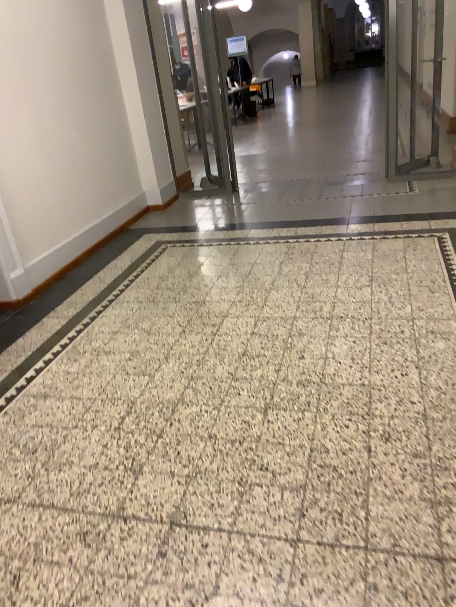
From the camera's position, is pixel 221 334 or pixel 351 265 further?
pixel 351 265

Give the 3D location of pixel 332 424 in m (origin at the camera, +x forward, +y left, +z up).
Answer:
(1.94, -0.41, -0.49)

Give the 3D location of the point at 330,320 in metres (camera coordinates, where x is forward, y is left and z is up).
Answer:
(2.69, -0.55, -0.12)

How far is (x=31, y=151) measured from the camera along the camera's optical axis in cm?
358

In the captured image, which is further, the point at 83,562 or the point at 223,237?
the point at 223,237

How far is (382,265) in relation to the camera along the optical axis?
327 centimetres

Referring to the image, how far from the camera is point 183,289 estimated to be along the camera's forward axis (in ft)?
10.9

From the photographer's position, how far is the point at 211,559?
1480mm

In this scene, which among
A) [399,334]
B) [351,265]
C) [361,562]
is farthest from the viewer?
[351,265]

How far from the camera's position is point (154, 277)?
357cm

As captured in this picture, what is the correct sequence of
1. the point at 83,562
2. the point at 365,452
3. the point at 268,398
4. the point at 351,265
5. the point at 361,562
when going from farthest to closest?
1. the point at 351,265
2. the point at 268,398
3. the point at 365,452
4. the point at 83,562
5. the point at 361,562

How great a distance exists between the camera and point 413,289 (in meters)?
2.90

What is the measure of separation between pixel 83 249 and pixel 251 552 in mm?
3233

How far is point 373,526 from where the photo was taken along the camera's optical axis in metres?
1.51

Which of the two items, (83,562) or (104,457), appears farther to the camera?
(104,457)

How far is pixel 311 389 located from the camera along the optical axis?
217cm

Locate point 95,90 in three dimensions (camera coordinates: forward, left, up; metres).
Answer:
(4.46, 1.17, 1.83)

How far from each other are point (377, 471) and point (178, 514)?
68cm

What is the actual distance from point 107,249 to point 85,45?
1.77 metres

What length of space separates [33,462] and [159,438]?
0.50 metres

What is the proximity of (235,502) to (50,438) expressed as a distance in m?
0.88

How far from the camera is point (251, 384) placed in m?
2.27

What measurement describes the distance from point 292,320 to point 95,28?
345cm
